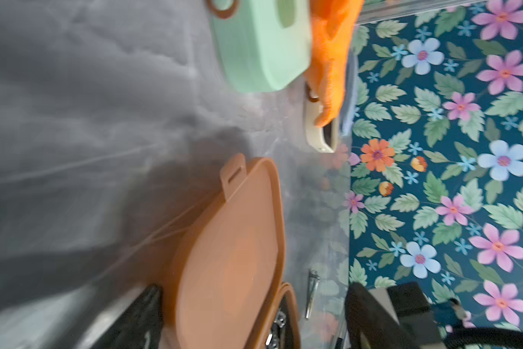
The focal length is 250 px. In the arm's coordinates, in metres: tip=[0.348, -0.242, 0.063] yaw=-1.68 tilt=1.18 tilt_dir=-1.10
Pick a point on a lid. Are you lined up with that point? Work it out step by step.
Lid: pixel (231, 260)
Where the gripper would land, going straight down: (201, 280)
Gap right in the image ≈ 0.023 m
Gap up in the image ≈ 0.001 m
Image right, in the arm's axes = (cos(yaw), sin(yaw)) = (cos(-1.68), sin(-1.68)) = (-0.109, -0.994)
Image up, in the arm's axes = (-sin(yaw), cos(yaw)) = (0.994, -0.109)
Move = gap right × image right + gap up × image up = 0.023 × (-0.109, -0.994) + 0.001 × (0.994, -0.109) = (-0.002, -0.023) m
Goal = tip + move = (0.348, -0.242) + (-0.002, -0.023) = (0.346, -0.265) m
Distance to move = √((-0.002)² + (-0.023)²) = 0.023 m
Lined up (within 0.02 m)? 0.023 ≥ 0.02, so no
